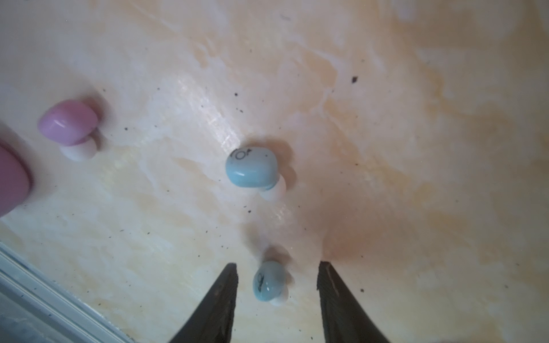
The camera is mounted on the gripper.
The blue earbud located at (268, 282) has a depth from the camera of 0.101 m.
Of the point at (171, 320) and the point at (176, 100), the lower depth value goes to the point at (176, 100).
The point at (94, 19) appears at a camera distance of 0.074 m.
Measured from the camera, the point at (500, 108) is 0.067 m away.
